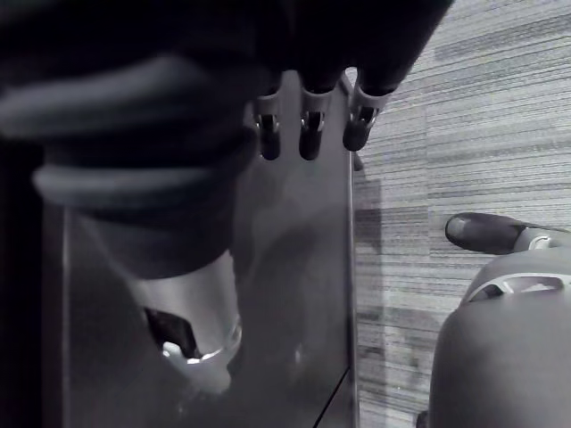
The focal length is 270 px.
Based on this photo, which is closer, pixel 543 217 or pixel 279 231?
pixel 279 231

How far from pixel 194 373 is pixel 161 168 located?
64mm

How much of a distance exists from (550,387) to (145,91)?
0.224m

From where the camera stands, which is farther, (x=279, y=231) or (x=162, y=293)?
(x=279, y=231)

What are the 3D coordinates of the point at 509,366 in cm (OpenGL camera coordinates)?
(13.7, -8.5, -15.6)

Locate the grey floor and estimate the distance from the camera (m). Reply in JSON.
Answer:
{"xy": [446, 133], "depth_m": 0.562}

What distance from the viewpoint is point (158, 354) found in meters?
0.134

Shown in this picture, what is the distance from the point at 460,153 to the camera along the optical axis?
0.547 m

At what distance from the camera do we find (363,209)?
636mm

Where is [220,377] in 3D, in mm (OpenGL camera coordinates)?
(-37, -100, -174)

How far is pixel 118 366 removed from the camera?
12.0cm

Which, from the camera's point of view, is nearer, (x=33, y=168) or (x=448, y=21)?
(x=33, y=168)

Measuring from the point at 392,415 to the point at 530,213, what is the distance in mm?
493

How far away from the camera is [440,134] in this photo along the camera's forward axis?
56.8 cm

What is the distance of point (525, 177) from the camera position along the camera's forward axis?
49.6 centimetres

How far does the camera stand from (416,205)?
0.582 meters

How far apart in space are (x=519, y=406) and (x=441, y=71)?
645 millimetres

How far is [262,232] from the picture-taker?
20.5 centimetres
